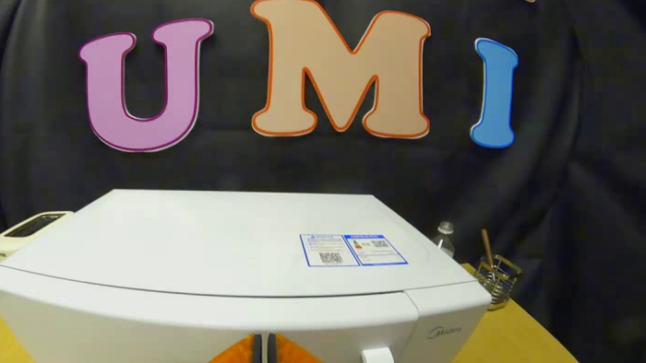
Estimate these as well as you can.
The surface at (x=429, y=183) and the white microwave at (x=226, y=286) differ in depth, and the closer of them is the white microwave at (x=226, y=286).
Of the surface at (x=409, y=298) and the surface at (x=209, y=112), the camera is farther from the surface at (x=209, y=112).
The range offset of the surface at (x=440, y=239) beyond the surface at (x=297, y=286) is 310 millimeters.
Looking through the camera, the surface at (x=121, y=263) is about 159 millimeters away.
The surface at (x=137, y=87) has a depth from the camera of 453 millimeters.
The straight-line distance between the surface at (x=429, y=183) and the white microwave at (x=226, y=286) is 509 millimeters.
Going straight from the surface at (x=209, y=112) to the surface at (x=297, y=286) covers 417 millimeters.
